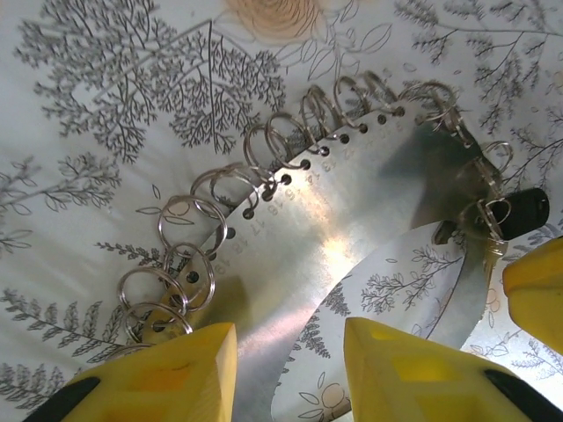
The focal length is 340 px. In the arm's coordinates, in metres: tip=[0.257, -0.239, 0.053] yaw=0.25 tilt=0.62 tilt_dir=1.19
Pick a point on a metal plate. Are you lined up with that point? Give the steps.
Metal plate: pixel (383, 184)
Going straight down, the gripper lands at: (251, 306)
Gap right in the image: about 0.061 m
Gap up in the image: about 0.047 m
Image right, in the arm's axes = (cos(yaw), sin(yaw)) = (cos(0.25), sin(0.25)) = (0.969, 0.247)
Image up, in the arm's axes = (-sin(yaw), cos(yaw)) = (-0.247, 0.969)
Move = gap right * image right + gap up * image up = 0.061 * (0.969, 0.247) + 0.047 * (-0.247, 0.969) = (0.047, 0.061) m
New position = tip + move = (0.257, -0.239) + (0.047, 0.061) = (0.304, -0.178) m
Distance to move = sqrt(0.047^2 + 0.061^2) = 0.077 m
Lined up (within 0.02 m)? 0.077 >= 0.02, so no
